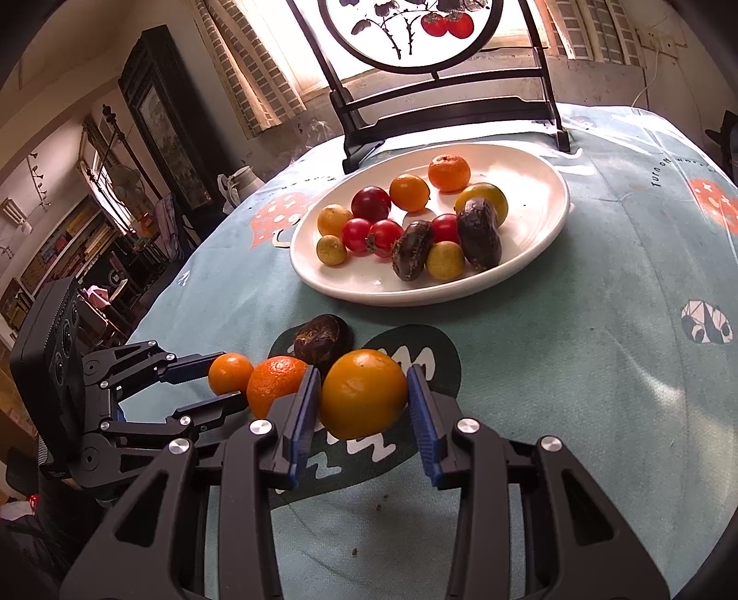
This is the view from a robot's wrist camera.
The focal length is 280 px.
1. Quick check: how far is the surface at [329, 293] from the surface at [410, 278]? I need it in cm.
approx. 5.4 cm
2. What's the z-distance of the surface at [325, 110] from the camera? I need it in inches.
approx. 39.6 in
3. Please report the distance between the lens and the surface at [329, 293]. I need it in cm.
approx. 18.1 cm
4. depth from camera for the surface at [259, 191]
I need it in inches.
approx. 21.9 in
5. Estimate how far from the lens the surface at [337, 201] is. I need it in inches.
approx. 12.4 in
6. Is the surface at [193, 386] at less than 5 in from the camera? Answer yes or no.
no
